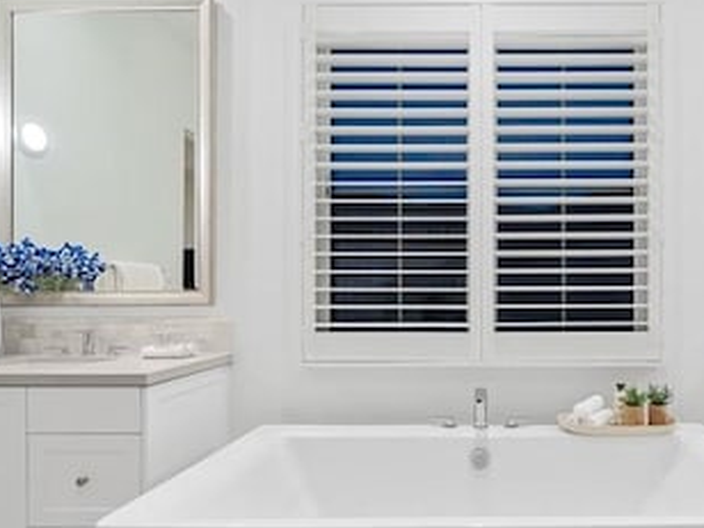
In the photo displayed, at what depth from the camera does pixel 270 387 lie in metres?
3.04

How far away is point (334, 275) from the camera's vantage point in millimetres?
2975

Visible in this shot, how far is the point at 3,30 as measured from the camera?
324 cm

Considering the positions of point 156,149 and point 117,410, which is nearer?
point 117,410

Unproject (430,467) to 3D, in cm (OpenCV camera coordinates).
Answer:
(27, 69, 266)

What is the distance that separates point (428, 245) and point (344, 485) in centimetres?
89

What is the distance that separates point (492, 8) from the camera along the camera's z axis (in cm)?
290

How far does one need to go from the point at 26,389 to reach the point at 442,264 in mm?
1372

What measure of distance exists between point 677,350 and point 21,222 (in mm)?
2470

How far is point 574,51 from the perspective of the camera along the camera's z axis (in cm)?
286

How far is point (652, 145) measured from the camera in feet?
9.11

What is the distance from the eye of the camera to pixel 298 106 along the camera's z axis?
303cm

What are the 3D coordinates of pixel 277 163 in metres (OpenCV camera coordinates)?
(-0.26, -0.37, 3.06)

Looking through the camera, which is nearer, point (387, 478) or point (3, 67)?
point (387, 478)

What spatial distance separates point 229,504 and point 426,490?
71 cm

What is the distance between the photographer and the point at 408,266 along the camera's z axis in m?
2.91

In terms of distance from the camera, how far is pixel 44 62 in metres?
3.23

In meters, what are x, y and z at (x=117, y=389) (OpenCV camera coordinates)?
(-0.67, 0.37, 2.48)

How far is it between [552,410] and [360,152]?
1.18 meters

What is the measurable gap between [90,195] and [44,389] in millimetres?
914
